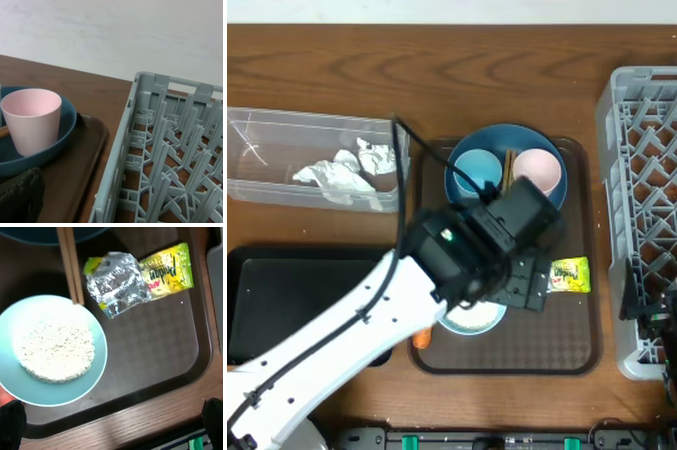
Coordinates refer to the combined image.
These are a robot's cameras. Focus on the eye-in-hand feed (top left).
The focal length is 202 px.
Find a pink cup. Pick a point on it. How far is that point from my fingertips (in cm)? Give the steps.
Where the fingertips would meet: at (136, 184), depth: about 9.5 cm
Pink cup: at (31, 117), depth: about 24.4 cm
Ahead = object depth - fingertip depth = 24.4 - 9.5 = 14.9 cm
Right of the fingertips: about -12.8 cm
Down from the fingertips: about -2.6 cm
Total distance = sqrt(ahead^2 + right^2 + down^2) = sqrt(14.9^2 + (-12.8)^2 + (-2.6)^2) = 19.8 cm
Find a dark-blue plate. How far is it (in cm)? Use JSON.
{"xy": [67, 121], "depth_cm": 33.4}
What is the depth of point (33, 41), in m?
0.582
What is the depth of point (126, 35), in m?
0.547
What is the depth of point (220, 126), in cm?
35.0
